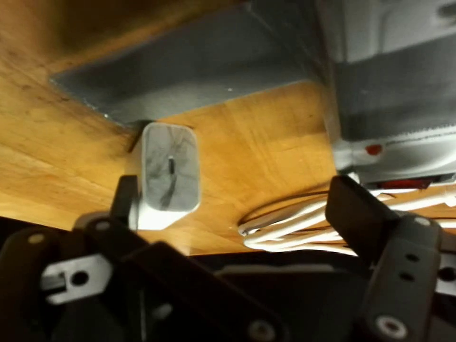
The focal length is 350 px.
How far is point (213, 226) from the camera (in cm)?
39.0
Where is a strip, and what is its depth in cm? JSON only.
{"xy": [422, 159], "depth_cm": 12.4}
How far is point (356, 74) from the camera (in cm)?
8.3
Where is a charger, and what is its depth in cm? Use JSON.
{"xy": [166, 175], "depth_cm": 15.5}
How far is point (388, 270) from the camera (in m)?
0.082
